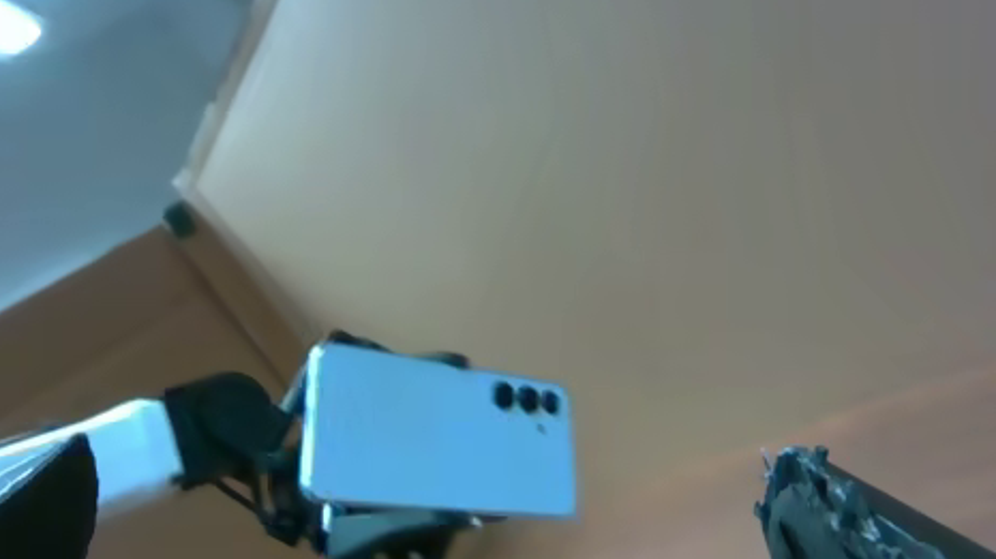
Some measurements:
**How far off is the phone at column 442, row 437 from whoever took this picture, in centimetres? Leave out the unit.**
33.0

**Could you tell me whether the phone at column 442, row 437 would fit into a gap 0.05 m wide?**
Nope

